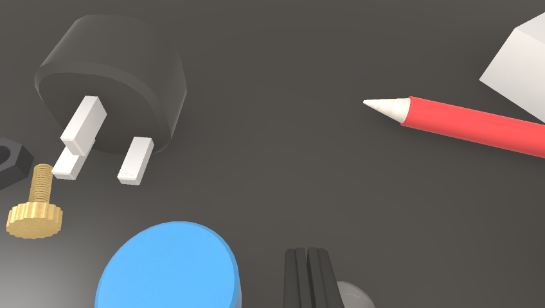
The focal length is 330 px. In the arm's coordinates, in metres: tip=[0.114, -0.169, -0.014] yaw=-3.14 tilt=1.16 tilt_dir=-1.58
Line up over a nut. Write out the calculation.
Nut: pixel (15, 163)
Going straight down, the gripper lands at: (298, 277)
Offset right in the picture ≈ -0.100 m
Offset up in the picture ≈ 0.037 m
Picture right, in the arm's axes = (cos(yaw), sin(yaw)) = (cos(-3.14), sin(-3.14)) = (-1.000, -0.002)
Picture up, in the arm's axes = (-sin(yaw), cos(yaw)) = (0.002, -1.000)
Move = offset right × picture right + offset up × picture up = -0.100 × (-1.000, -0.002) + 0.037 × (0.002, -1.000) = (0.100, -0.037) m
Target = tip + move = (0.114, -0.169) + (0.100, -0.037) = (0.214, -0.206) m
Distance to move = √(0.100² + (-0.037)²) = 0.107 m
Lined up before moving (within 0.02 m)? 0.107 ≥ 0.02, so no
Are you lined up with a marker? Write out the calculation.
Marker: pixel (464, 124)
Going straight down, the gripper lands at: (298, 277)
Offset right in the picture ≈ 0.071 m
Offset up in the picture ≈ 0.059 m
Picture right, in the arm's axes = (cos(yaw), sin(yaw)) = (cos(-3.14), sin(-3.14)) = (-1.000, -0.002)
Picture up, in the arm's axes = (-sin(yaw), cos(yaw)) = (0.002, -1.000)
Move = offset right × picture right + offset up × picture up = 0.071 × (-1.000, -0.002) + 0.059 × (0.002, -1.000) = (-0.071, -0.059) m
Target = tip + move = (0.114, -0.169) + (-0.071, -0.059) = (0.043, -0.228) m
Distance to move = √((-0.071)² + (-0.059)²) = 0.092 m
Lined up (within 0.02 m)? 0.092 ≥ 0.02, so no
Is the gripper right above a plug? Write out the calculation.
Plug: pixel (112, 90)
Going straight down, the gripper lands at: (298, 277)
Offset right in the picture ≈ -0.059 m
Offset up in the picture ≈ 0.046 m
Picture right, in the arm's axes = (cos(yaw), sin(yaw)) = (cos(-3.14), sin(-3.14)) = (-1.000, -0.002)
Picture up, in the arm's axes = (-sin(yaw), cos(yaw)) = (0.002, -1.000)
Move = offset right × picture right + offset up × picture up = -0.059 × (-1.000, -0.002) + 0.046 × (0.002, -1.000) = (0.059, -0.046) m
Target = tip + move = (0.114, -0.169) + (0.059, -0.046) = (0.173, -0.215) m
Distance to move = √(0.059² + (-0.046)²) = 0.075 m
Lined up (within 0.02 m)? 0.075 ≥ 0.02, so no
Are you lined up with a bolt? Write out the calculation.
Bolt: pixel (37, 211)
Going straight down, the gripper lands at: (298, 277)
Offset right in the picture ≈ -0.081 m
Offset up in the picture ≈ 0.016 m
Picture right, in the arm's axes = (cos(yaw), sin(yaw)) = (cos(-3.14), sin(-3.14)) = (-1.000, -0.002)
Picture up, in the arm's axes = (-sin(yaw), cos(yaw)) = (0.002, -1.000)
Move = offset right × picture right + offset up × picture up = -0.081 × (-1.000, -0.002) + 0.016 × (0.002, -1.000) = (0.081, -0.016) m
Target = tip + move = (0.114, -0.169) + (0.081, -0.016) = (0.195, -0.185) m
Distance to move = √(0.081² + (-0.016)²) = 0.083 m
Lined up (within 0.02 m)? 0.083 ≥ 0.02, so no
